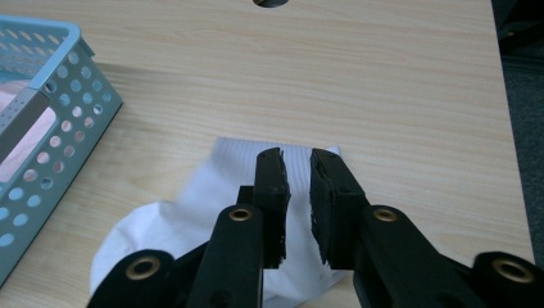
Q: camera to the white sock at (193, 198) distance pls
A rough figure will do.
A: It's about 23 cm away.
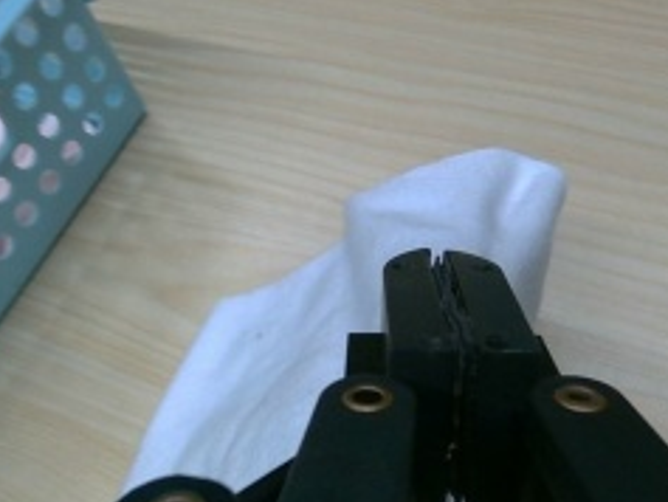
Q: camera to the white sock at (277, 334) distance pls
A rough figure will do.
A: It's about 21 cm away.
